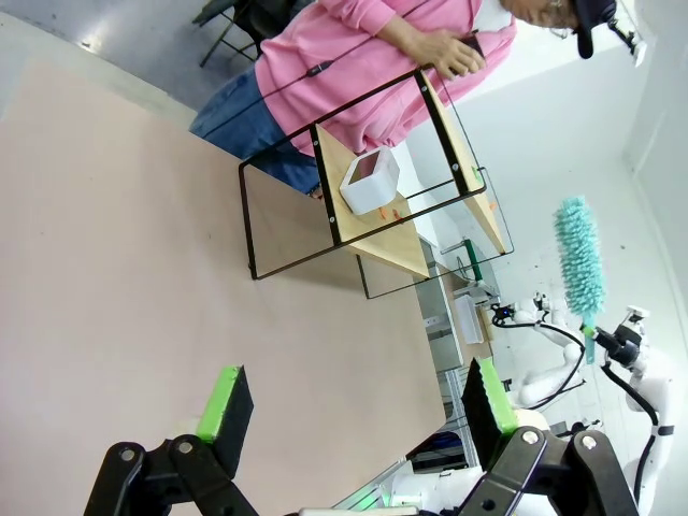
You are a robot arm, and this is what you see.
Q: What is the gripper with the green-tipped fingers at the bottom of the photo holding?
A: Nothing, it's empty.
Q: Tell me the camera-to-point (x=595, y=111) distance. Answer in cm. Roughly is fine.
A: 260 cm
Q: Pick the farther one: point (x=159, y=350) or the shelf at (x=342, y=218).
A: the shelf at (x=342, y=218)
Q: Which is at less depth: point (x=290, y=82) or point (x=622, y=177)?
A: point (x=290, y=82)
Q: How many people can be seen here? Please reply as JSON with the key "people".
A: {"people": 1}
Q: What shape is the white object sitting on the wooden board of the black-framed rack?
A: It is a box shape with rounded corners.
